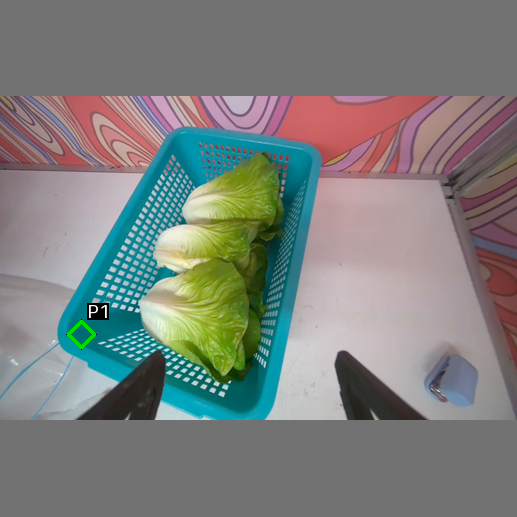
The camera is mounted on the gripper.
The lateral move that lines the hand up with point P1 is 0.209 meters to the left.
